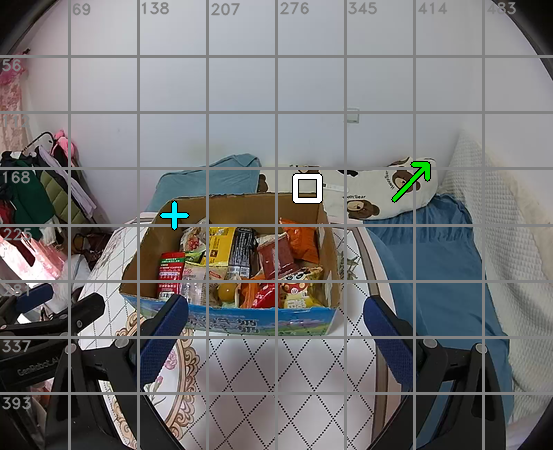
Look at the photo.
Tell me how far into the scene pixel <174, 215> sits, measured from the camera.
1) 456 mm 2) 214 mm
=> 1
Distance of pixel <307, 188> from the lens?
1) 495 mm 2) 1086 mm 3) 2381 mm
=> 2
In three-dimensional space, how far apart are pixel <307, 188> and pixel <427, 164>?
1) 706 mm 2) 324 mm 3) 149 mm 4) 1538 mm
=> 1
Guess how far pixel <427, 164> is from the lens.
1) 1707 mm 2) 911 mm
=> 2
